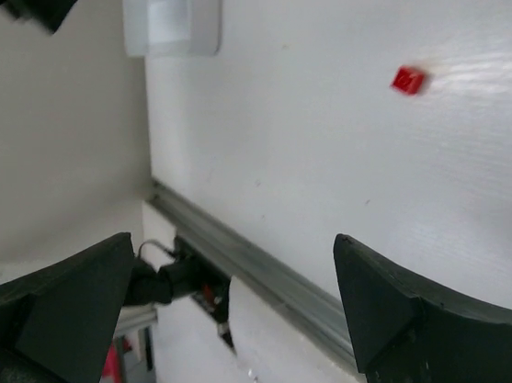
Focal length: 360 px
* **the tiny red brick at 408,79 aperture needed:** 2.2 centimeters
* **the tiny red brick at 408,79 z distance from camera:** 25.0 centimeters
